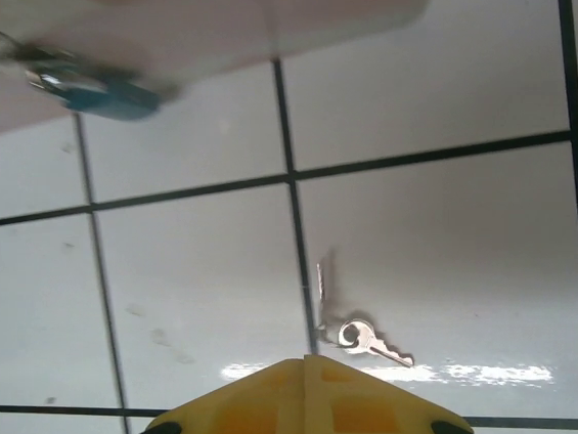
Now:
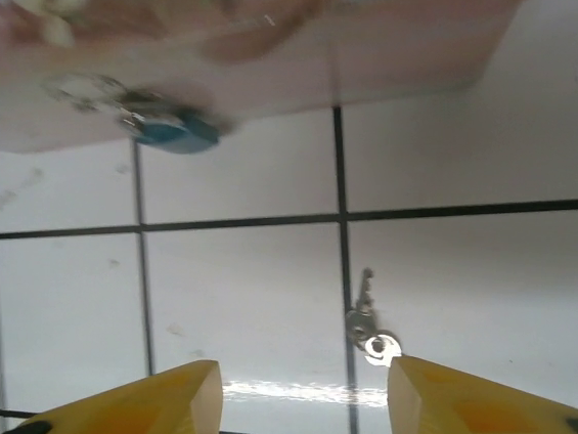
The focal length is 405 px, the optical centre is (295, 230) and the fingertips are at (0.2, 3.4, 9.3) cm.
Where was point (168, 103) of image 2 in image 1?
[83, 63]
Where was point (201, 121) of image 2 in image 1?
[132, 85]
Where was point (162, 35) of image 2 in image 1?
out of view
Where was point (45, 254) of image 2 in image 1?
[1, 243]
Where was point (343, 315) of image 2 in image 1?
[302, 294]
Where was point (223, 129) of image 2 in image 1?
[164, 95]
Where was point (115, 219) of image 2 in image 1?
[65, 200]
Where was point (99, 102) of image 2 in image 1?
out of view
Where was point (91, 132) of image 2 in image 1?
[26, 110]
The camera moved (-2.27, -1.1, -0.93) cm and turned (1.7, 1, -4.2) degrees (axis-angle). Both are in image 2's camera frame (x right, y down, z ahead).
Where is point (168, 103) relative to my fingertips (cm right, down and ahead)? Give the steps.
Same point in image 1: (83, 63)
Lens distortion: small
Without the rotation = (83, 63) rotated by (-1.7, -1, 4.2) degrees = (89, 60)
Parallax in x = 89 - 168 = -79 px
Pixels from centre = 89 - 295 = -206 px
Depth = (focal length * move right - pixels from centre * move ahead) / parallax = (405 * (-2.27) - (-206) * (-0.93)) / (-79) = (-919.35 - 191.58) / (-79) = -1110.93 / (-79) = 14.1 cm
Right of the camera = (x - centre x) * depth / focal length = (168 - 295) * 14.1 / 405 = -4.4 cm
Down from the camera = (y - centre y) * depth / focal length = (103 - 230) * 14.1 / 405 = -4.4 cm
Offset = (right, down, depth) - fingertips = (-4.4, -4.4, 14.1) - (0.2, 3.4, 9.3) = (-4.6, -7.8, 4.8) cm
Between the fingers? no
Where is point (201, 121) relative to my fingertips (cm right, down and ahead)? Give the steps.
Same point in image 1: (132, 85)
Lens distortion: small
Without the rotation = (132, 85) rotated by (-1.7, -1, 4.2) degrees = (136, 86)
Parallax in x = 136 - 201 = -65 px
Pixels from centre = 136 - 295 = -159 px
Depth = (focal length * move right - pixels from centre * move ahead) / parallax = (405 * (-2.27) - (-159) * (-0.93)) / (-65) = (-919.35 - 147.87) / (-65) = -1067.22 / (-65) = 16.4 cm
Right of the camera = (x - centre x) * depth / focal length = (201 - 295) * 16.4 / 405 = -3.8 cm
Down from the camera = (y - centre y) * depth / focal length = (121 - 230) * 16.4 / 405 = -4.4 cm
Offset = (right, down, depth) - fingertips = (-3.8, -4.4, 16.4) - (0.2, 3.4, 9.3) = (-4.0, -7.8, 7.1) cm
Between the fingers? no
